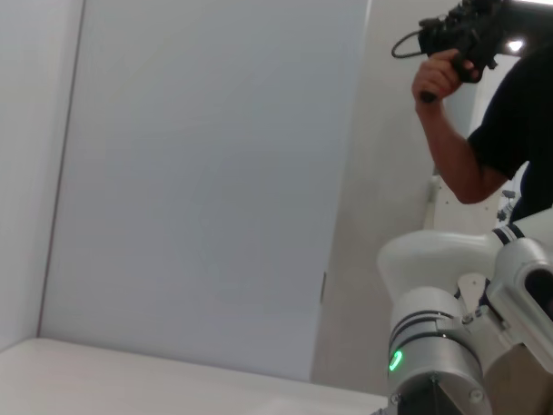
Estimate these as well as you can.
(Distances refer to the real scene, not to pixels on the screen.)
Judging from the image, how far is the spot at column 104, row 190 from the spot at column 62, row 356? The Euclidean distance from the spot at column 104, row 190 to the spot at column 62, row 356 measures 0.214 meters.
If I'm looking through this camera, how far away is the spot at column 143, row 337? The spot at column 143, row 337 is at a depth of 0.723 meters.
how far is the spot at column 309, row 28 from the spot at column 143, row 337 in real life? Between the spot at column 143, row 337 and the spot at column 309, row 28, the distance is 0.444 meters.
